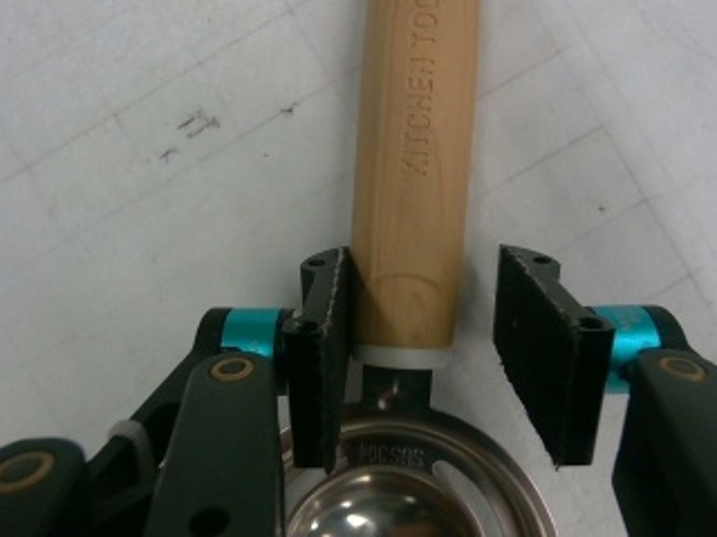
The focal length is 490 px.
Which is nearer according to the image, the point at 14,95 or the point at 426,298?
the point at 426,298

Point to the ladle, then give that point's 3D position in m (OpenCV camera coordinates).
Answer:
[415,168], at (0.011, -0.019, 0.093)

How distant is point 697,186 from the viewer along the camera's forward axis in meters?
0.10

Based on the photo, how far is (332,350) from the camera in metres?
0.07

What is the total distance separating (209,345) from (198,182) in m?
0.05

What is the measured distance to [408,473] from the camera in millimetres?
86

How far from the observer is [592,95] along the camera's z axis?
10.6 centimetres

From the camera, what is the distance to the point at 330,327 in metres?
0.07

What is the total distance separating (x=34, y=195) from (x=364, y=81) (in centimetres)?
8.1

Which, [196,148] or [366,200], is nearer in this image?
[366,200]

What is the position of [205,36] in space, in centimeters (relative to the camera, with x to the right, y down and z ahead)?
(-3.5, -5.3, 11.1)

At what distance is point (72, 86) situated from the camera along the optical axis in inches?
4.46

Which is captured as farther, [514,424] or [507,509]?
[514,424]

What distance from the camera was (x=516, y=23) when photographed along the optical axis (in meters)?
0.11

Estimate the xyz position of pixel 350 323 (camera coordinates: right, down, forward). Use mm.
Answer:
(-1, 10, 86)

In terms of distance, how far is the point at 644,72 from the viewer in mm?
105

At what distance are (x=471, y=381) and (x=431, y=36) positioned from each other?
71 millimetres

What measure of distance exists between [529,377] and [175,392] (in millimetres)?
55
